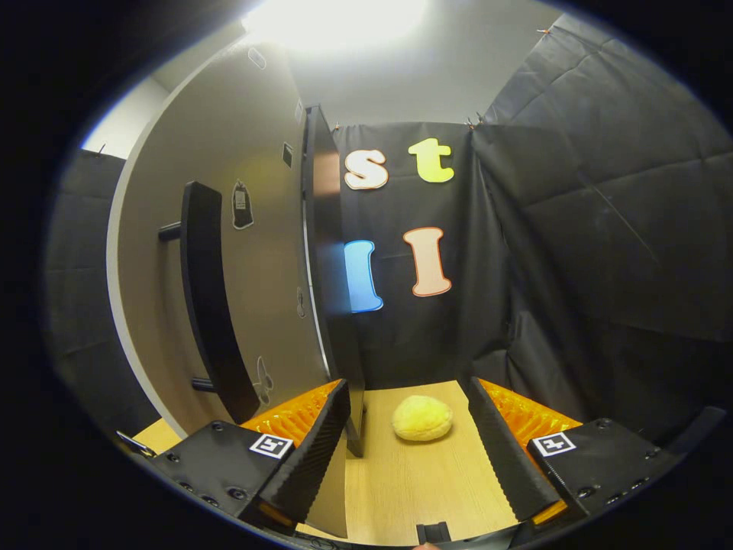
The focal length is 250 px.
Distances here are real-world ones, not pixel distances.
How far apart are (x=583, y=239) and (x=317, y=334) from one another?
0.657 meters

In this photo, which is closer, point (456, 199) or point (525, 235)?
point (525, 235)

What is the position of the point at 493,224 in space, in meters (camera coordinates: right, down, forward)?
(0.518, -0.245, 0.888)

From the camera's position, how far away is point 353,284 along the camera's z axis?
0.916 meters

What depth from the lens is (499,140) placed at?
726mm

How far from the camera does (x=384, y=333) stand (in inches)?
36.84

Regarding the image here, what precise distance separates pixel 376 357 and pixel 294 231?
742 millimetres

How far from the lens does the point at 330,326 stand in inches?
17.50

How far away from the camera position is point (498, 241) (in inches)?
34.51

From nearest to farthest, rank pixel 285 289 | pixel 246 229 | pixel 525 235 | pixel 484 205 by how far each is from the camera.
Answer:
pixel 246 229 < pixel 285 289 < pixel 525 235 < pixel 484 205

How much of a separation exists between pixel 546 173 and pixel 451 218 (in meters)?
0.480

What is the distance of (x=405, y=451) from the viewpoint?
44.1 cm

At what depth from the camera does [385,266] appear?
94.9 centimetres

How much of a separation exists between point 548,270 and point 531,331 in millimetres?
300

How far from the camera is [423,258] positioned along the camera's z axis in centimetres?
94.8

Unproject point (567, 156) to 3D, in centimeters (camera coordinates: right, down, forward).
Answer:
(49.9, -36.3, 39.6)

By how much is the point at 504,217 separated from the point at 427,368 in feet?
2.534

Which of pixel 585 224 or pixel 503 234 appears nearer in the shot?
pixel 585 224

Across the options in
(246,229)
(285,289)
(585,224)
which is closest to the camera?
(246,229)

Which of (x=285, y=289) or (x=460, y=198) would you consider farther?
(x=460, y=198)

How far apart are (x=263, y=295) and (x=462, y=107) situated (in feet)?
4.829

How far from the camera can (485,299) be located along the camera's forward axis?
897mm

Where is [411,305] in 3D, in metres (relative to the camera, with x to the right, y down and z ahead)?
(0.178, 0.135, 0.940)
